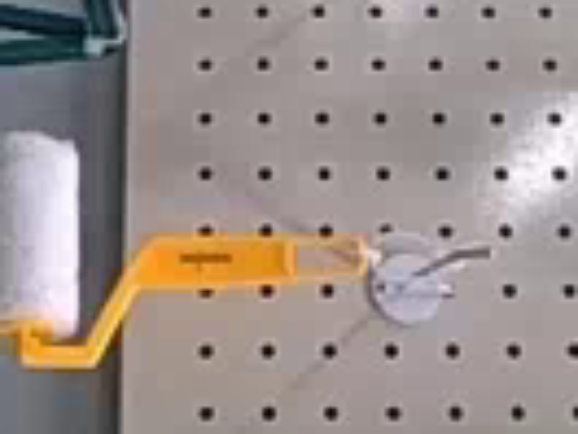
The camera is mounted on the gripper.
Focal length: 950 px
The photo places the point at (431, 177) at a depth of 18.8 inches.
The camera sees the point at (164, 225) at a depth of 18.0 inches.
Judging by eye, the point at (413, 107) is 19.2 inches from the camera.
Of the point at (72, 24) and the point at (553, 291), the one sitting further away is the point at (553, 291).
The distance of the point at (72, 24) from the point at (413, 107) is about 7.2 inches.
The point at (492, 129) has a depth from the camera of 19.3 inches.
